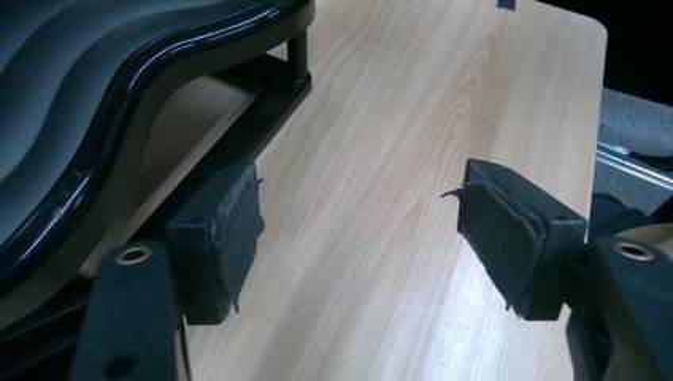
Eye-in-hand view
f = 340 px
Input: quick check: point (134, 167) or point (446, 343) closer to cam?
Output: point (134, 167)
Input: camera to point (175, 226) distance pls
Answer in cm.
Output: 7.2
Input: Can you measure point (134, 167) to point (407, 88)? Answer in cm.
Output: 24.2
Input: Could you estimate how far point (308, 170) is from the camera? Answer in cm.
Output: 26.3
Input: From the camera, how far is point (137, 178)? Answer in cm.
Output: 25.1
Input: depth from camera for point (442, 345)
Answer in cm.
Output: 20.5
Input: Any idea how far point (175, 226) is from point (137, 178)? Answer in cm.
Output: 21.2
